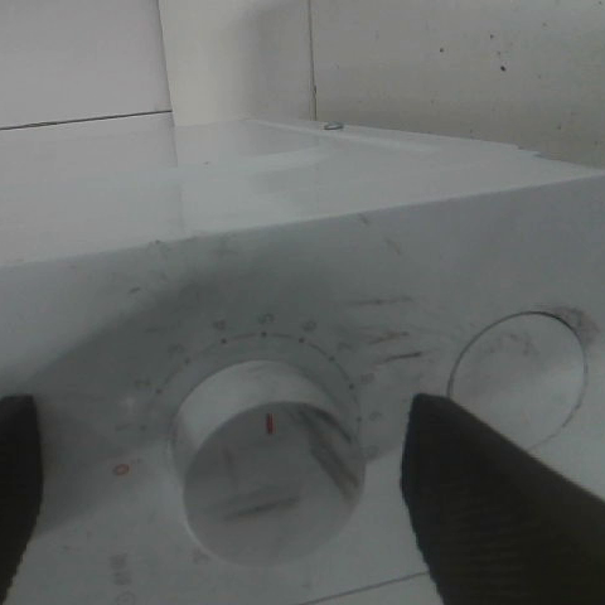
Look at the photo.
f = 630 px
### The gripper needs to line up with the white knob at [269, 459]; what side-to-side move does that take, in centimeters? Use a full sentence.
The side-to-side move that centers the gripper on the white knob at [269, 459] is 0.9 cm to the right.

